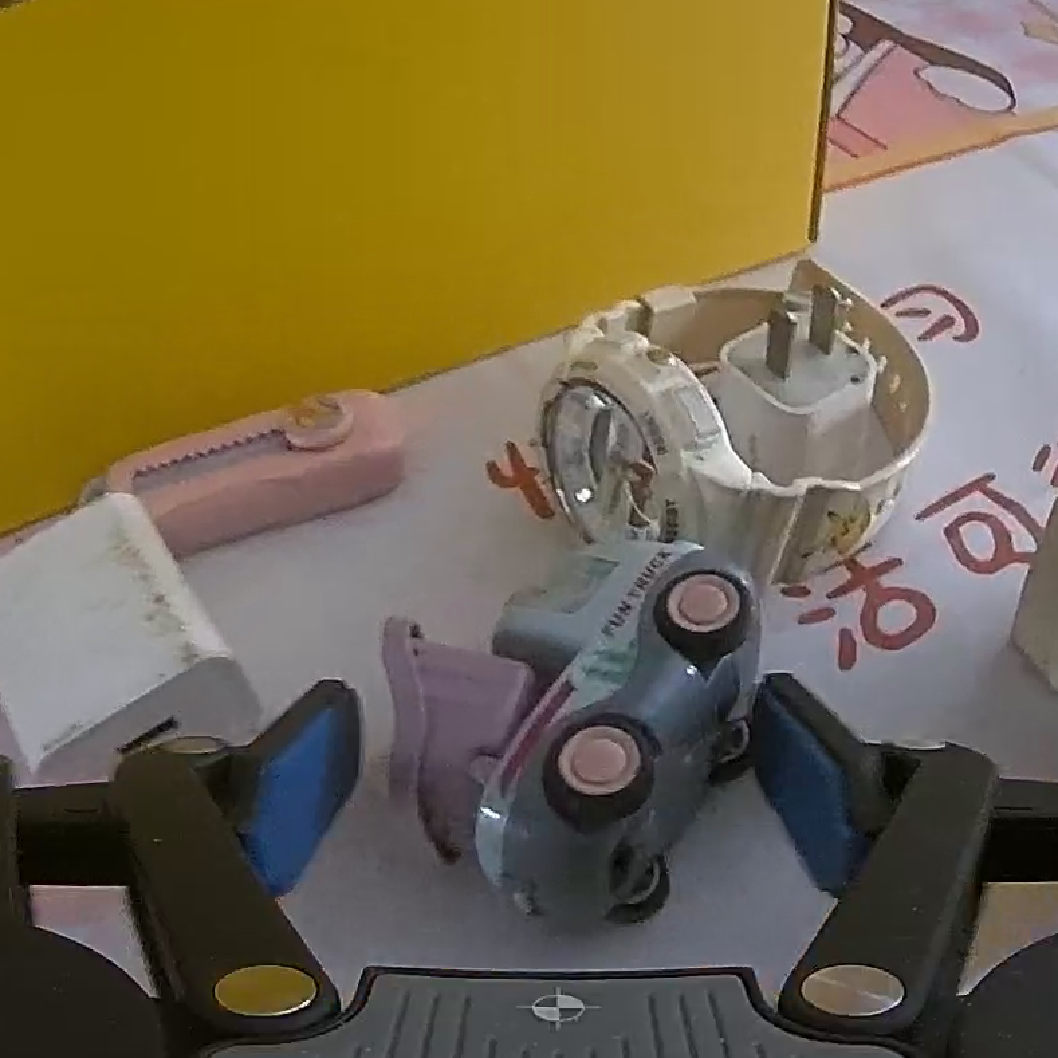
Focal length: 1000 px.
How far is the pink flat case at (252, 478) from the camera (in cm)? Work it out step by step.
Real span ≈ 2.5 cm
Edges: (236, 421), (268, 530)
Apparent span = √((268 − 236)² + (530 − 421)²) = 114 px
Depth = focal length × real span ÷ apparent span = 1000 × 2.5 ÷ 114 = 21.9 cm
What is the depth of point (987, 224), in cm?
28.0
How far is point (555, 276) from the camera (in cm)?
23.9
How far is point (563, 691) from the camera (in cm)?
13.5
